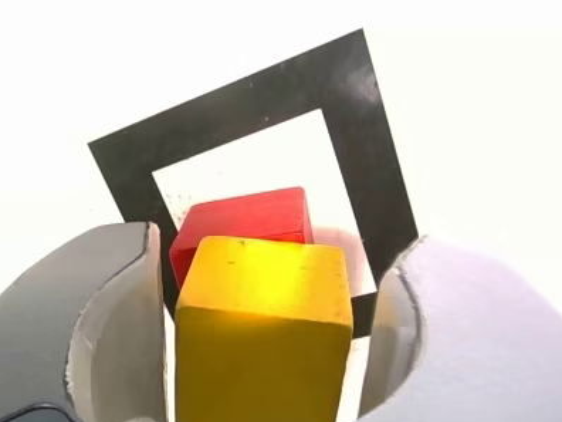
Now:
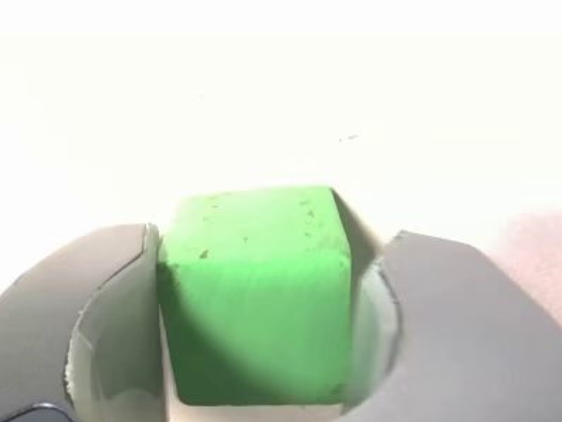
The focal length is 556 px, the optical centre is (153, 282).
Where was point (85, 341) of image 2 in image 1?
moved
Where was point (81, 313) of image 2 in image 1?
moved
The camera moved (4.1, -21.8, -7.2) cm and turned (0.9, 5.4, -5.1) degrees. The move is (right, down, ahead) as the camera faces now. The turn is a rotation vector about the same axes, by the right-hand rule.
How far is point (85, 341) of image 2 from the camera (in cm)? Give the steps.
In image 1: it moved, so can't triangulate
Depth: about 8.6 cm
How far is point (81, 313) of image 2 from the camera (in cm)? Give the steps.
In image 1: it moved, so can't triangulate
Depth: about 8.7 cm
